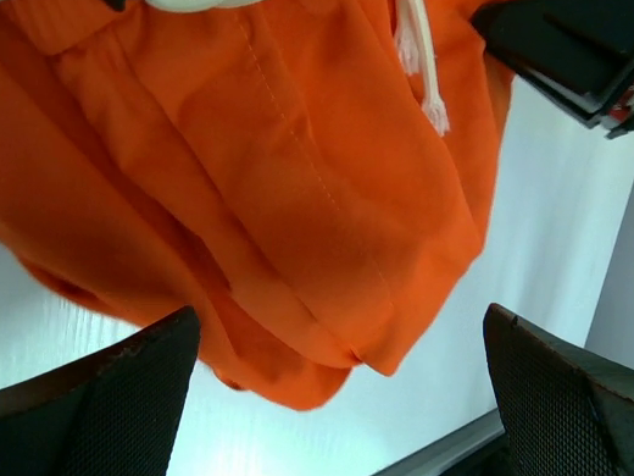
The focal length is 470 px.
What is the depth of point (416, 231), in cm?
17.6
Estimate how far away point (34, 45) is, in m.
0.12
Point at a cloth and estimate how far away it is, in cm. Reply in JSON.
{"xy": [244, 164], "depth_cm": 14.4}
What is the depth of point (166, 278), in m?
0.15
